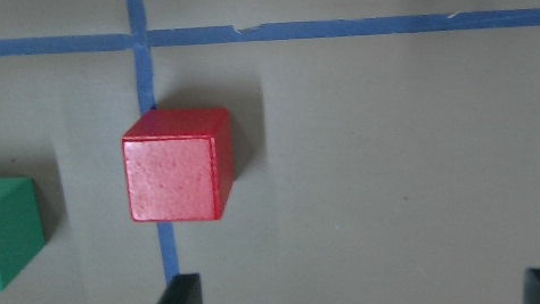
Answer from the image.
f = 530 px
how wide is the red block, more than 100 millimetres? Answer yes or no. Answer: no
